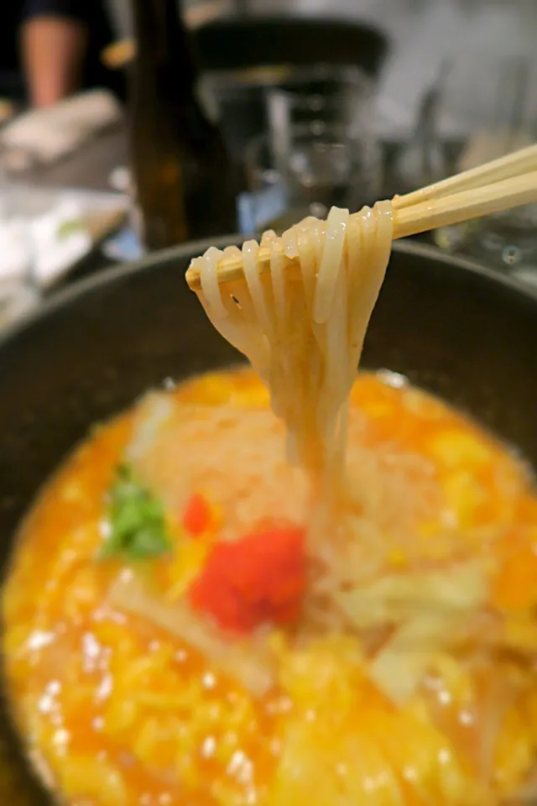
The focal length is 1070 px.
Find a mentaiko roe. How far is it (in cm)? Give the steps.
Position in the image: (253, 580)
Edges: (198, 610), (304, 550)
Span in pixels = √((304 - 198)² + (610 - 550)²) = 122 px
Real span ≈ 4.5 cm
Depth = focal length · real span / span in pixels = 1070 · 4.5 / 122 = 39.5 cm
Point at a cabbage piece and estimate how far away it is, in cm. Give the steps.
Position in the image: (416, 619)
Edges: (369, 677), (471, 562)
Span in pixels = √((471 - 369)² + (677 - 562)²) = 154 px
Real span ≈ 5.8 cm
Depth = focal length · real span / span in pixels = 1070 · 5.8 / 154 = 40.3 cm
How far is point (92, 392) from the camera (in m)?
0.48
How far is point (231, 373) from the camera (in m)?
0.52
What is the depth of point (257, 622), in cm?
39.7
